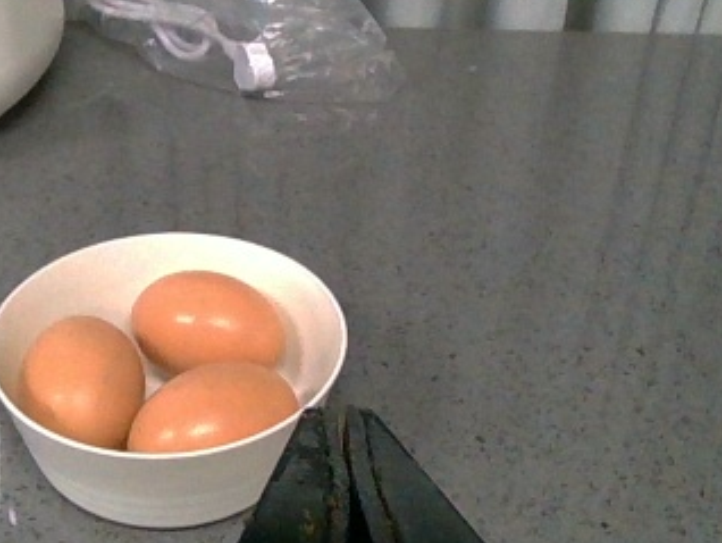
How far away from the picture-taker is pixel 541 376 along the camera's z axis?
0.369 metres

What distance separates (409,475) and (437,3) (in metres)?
0.681

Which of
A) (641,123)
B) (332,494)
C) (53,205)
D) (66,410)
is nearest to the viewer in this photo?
(332,494)

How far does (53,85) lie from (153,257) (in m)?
0.295

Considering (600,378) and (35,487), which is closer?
(35,487)

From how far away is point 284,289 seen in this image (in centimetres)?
33.3

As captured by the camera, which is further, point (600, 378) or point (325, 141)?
point (325, 141)

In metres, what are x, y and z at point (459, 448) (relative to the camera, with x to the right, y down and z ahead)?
(0.034, 0.063, 0.332)

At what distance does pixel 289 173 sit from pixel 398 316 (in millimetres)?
140

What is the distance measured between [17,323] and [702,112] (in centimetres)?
46.9

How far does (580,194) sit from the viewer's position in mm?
501

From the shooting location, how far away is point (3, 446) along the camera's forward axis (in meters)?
0.309

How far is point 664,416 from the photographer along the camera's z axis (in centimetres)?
35.5

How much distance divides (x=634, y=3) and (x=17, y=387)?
1.994 ft

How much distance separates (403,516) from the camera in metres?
0.081

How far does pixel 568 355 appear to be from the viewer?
0.381m

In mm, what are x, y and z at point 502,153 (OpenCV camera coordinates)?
(81, -69, 536)

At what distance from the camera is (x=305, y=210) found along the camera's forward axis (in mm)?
466

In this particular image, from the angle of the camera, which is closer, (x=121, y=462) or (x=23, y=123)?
(x=121, y=462)

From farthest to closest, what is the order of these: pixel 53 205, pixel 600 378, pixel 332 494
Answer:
pixel 53 205, pixel 600 378, pixel 332 494

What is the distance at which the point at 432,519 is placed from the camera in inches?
3.20

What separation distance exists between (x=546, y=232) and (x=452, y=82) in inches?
7.78

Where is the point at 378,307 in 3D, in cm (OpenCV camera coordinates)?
(0.6, 1.6, 39.9)
